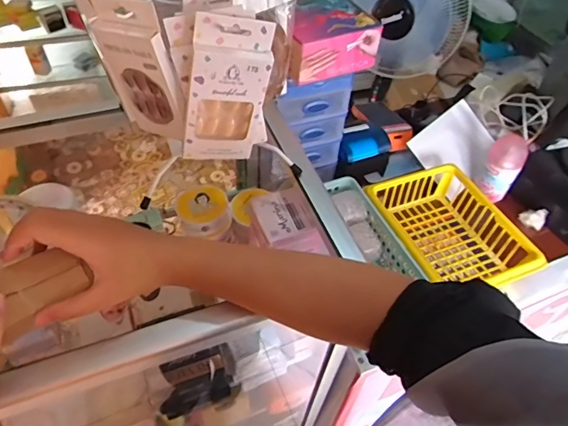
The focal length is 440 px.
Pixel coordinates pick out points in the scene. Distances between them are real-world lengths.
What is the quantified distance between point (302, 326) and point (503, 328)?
0.562 ft

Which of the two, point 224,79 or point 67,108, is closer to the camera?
point 224,79

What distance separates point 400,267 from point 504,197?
0.32m

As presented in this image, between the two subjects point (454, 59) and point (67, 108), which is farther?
point (454, 59)

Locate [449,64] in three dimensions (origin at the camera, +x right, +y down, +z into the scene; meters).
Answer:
(0.882, -0.796, 2.331)

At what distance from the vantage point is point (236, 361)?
0.53 metres

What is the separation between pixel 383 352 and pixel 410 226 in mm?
456

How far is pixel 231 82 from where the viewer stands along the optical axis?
0.38 meters

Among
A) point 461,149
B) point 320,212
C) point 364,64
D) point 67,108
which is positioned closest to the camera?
point 320,212

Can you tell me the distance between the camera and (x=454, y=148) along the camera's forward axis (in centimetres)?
88.3

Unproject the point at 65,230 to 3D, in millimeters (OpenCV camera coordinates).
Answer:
(-189, 15, 378)

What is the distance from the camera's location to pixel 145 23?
1.182 ft

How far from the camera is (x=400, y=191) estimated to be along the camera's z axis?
82.2 centimetres

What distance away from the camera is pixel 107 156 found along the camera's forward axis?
1.94 meters

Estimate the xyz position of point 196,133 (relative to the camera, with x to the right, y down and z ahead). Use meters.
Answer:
(-0.084, -0.076, 0.418)

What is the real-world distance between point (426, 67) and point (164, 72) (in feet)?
6.79

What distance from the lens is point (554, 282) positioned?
0.75 meters

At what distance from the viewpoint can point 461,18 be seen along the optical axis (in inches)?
49.70

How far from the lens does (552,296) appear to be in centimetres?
77.3

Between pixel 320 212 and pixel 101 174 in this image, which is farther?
pixel 101 174

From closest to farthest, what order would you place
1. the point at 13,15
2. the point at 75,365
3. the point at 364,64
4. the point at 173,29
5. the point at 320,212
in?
1. the point at 173,29
2. the point at 75,365
3. the point at 320,212
4. the point at 364,64
5. the point at 13,15

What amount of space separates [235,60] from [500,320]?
0.31m

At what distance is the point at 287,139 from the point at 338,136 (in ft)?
0.80
